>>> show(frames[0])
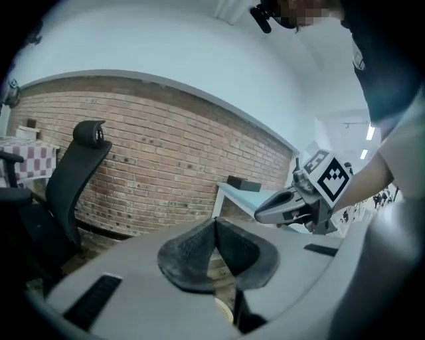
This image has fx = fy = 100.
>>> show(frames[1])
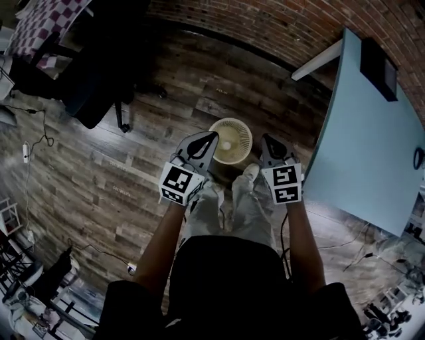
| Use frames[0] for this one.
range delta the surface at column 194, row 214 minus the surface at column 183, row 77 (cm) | 31 |
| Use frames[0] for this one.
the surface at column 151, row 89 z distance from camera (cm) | 60 |
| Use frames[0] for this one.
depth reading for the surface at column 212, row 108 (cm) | 82 |
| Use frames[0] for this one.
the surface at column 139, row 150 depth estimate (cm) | 65 |
